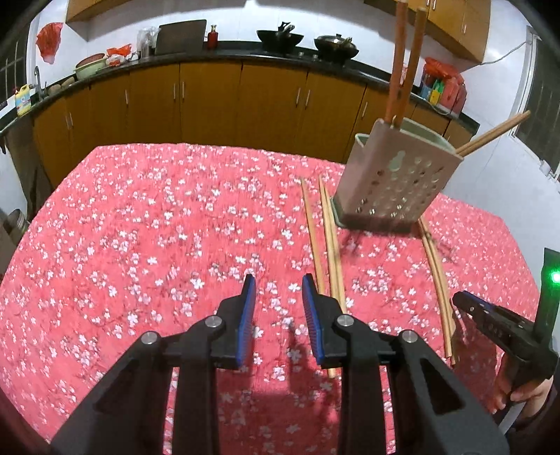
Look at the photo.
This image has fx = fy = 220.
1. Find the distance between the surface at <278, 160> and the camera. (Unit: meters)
0.354 meters
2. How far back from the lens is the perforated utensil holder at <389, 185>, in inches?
8.7 inches
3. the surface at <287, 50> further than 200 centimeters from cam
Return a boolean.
false
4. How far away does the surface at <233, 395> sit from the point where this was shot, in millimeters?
128 millimeters
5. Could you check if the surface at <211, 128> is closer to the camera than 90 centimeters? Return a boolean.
false
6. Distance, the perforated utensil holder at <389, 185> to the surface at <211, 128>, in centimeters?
134.0 centimeters
